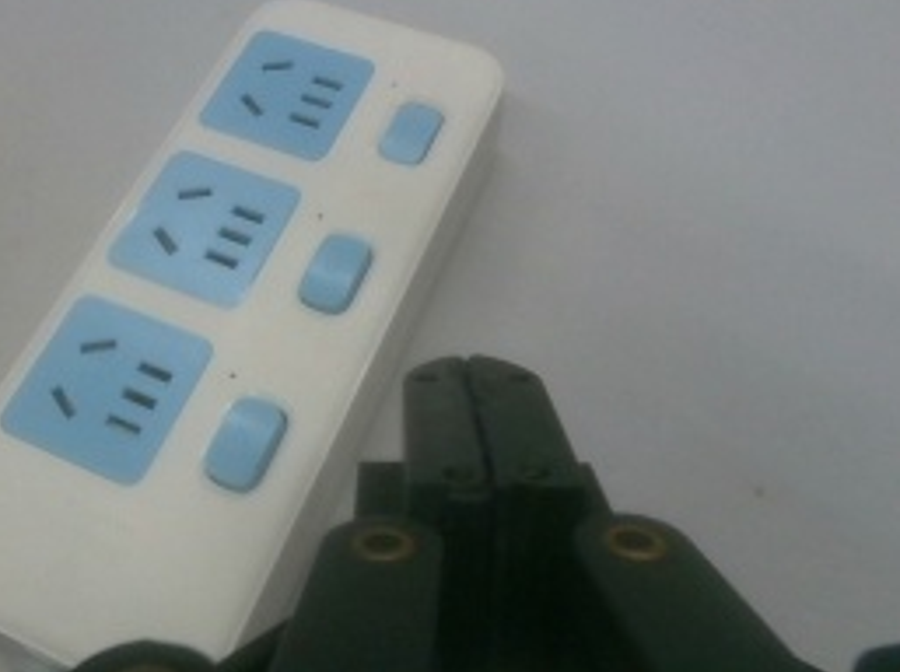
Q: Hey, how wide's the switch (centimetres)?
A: I'd put it at 1.2cm.
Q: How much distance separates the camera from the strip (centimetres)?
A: About 16.5cm from the camera.
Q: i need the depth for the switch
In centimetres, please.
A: Depth: 14.9cm.
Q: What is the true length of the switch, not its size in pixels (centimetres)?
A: Maybe 1.9cm.
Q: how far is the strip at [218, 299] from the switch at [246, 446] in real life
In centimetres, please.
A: They're about 3.5cm apart.
